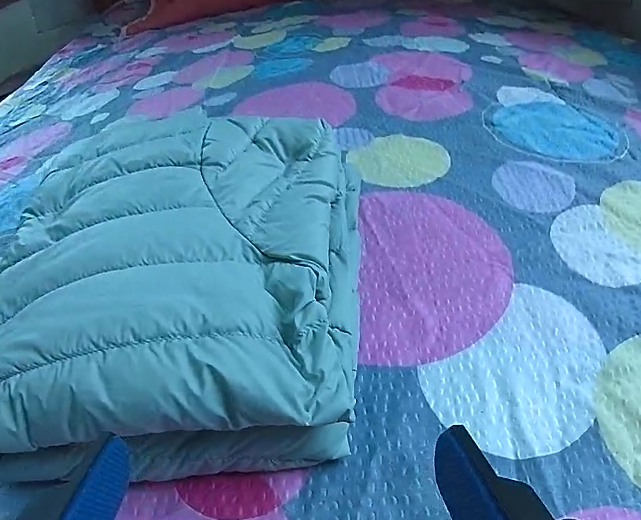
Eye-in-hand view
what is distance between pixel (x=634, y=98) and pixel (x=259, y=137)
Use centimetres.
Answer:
53.1
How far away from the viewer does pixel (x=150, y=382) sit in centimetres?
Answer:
17.8
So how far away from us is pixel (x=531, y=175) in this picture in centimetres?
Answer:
40.0
